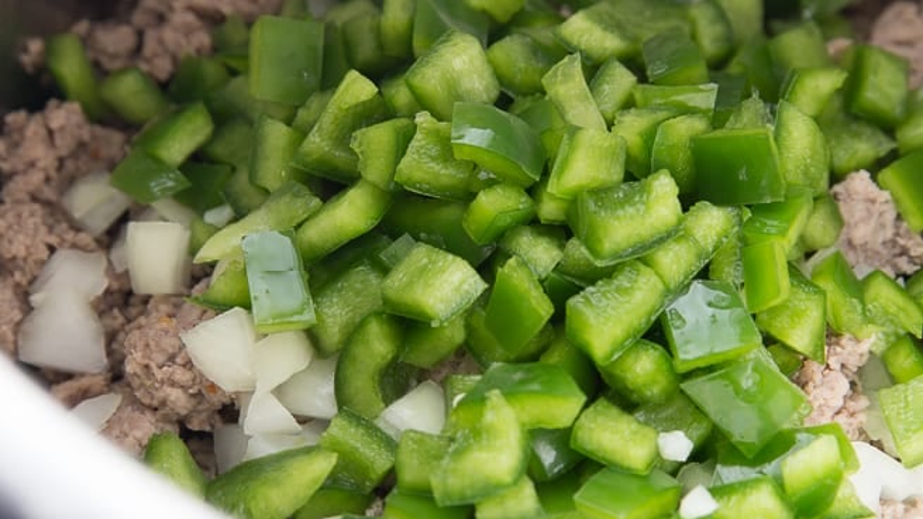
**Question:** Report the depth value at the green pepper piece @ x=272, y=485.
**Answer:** 12in

